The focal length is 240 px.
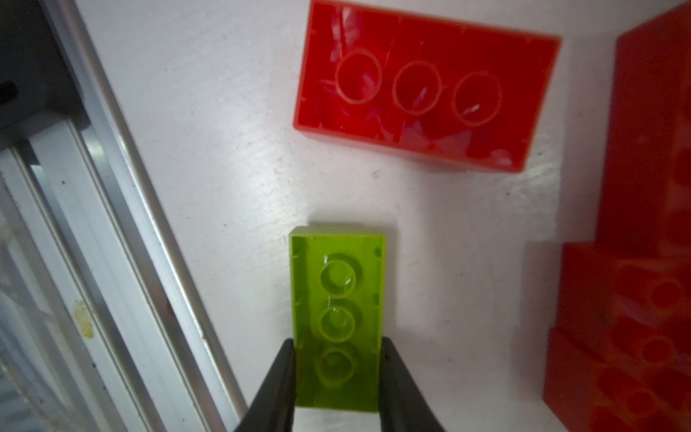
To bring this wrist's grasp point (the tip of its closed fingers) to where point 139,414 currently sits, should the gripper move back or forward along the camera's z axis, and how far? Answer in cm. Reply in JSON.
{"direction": "forward", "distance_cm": 2.1}

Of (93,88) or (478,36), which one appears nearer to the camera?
(478,36)

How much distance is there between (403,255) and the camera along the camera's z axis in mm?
93

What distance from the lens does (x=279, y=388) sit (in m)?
0.069

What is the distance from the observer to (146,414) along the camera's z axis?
0.377 feet

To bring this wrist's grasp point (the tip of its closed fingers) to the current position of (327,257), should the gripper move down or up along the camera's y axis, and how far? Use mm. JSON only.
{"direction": "up", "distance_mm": 36}

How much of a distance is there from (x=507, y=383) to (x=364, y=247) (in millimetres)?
80

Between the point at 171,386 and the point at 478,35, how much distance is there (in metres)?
0.168

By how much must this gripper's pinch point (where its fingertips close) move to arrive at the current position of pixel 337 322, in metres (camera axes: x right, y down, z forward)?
(0.002, -0.014, -0.006)

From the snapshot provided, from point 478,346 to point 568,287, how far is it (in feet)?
0.122

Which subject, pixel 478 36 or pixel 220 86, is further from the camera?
pixel 220 86

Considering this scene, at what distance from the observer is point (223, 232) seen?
9.8 cm

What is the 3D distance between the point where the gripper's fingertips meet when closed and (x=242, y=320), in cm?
4.1

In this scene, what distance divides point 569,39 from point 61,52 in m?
0.179

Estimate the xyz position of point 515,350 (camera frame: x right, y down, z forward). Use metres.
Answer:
(0.070, 0.049, 0.094)

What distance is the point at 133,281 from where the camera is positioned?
10.4 cm

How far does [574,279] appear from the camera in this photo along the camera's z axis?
8.2 cm

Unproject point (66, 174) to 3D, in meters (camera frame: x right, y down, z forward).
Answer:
(-0.110, -0.016, 0.099)

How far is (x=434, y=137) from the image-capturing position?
0.079 m

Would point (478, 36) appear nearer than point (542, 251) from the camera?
Yes

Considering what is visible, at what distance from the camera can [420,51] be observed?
6.6 cm

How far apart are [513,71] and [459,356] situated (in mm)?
95

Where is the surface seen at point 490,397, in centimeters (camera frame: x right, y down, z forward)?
(6.3, 7.0, 9.8)

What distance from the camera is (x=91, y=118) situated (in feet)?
0.310
